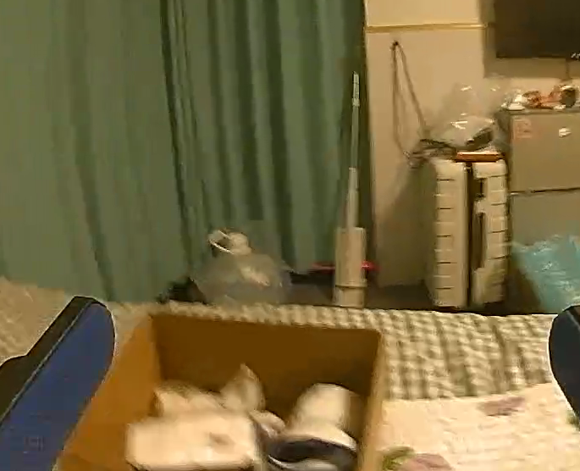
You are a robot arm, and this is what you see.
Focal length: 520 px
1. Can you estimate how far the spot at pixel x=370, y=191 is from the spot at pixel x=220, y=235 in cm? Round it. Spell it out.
Seventy-eight centimetres.
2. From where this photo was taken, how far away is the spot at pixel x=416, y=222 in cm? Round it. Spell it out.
Two hundred twenty-four centimetres.
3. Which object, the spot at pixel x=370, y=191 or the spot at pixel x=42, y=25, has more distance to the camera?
The spot at pixel x=370, y=191.
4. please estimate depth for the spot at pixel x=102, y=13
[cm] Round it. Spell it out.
One hundred sixty-eight centimetres.
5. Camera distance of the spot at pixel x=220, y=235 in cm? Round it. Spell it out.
One hundred seventy-nine centimetres.
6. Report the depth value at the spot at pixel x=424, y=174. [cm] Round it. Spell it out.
One hundred ninety-nine centimetres.
